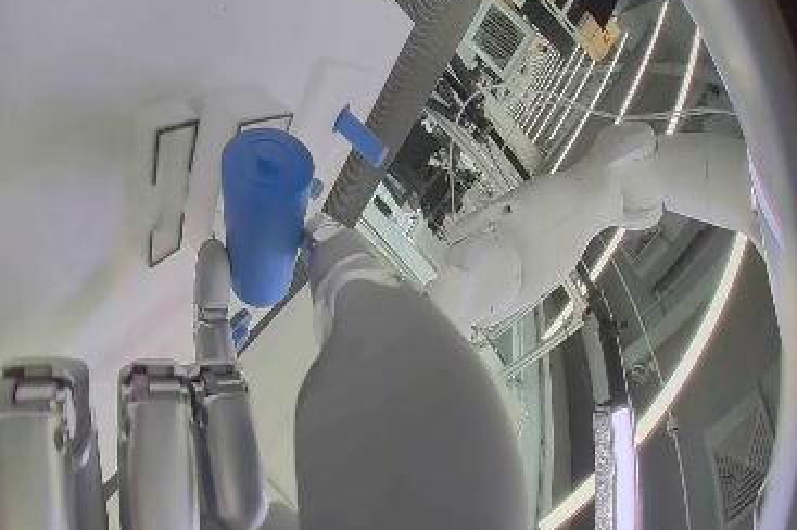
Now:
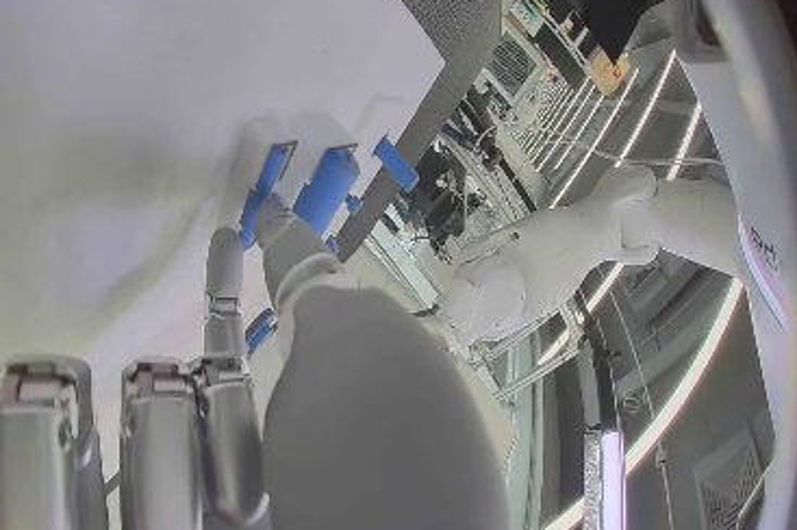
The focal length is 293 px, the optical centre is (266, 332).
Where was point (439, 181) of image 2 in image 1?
[432, 160]
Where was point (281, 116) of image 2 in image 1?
[183, 96]
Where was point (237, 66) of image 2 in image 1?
[98, 52]
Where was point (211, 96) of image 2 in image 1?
[73, 94]
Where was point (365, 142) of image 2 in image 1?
[318, 114]
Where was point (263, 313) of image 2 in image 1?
[237, 315]
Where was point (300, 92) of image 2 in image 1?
[204, 65]
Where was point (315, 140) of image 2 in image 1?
[231, 116]
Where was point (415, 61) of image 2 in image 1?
[371, 20]
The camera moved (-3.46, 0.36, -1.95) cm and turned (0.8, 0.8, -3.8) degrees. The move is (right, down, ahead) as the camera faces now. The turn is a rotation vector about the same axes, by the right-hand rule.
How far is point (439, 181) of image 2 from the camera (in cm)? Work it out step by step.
Match in image 1: (432, 160)
Lens distortion: too large to triangulate
Depth ≈ 142.8 cm
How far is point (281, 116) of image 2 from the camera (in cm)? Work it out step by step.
Match in image 1: (183, 96)
Lens distortion: too large to triangulate
Depth ≈ 11.5 cm
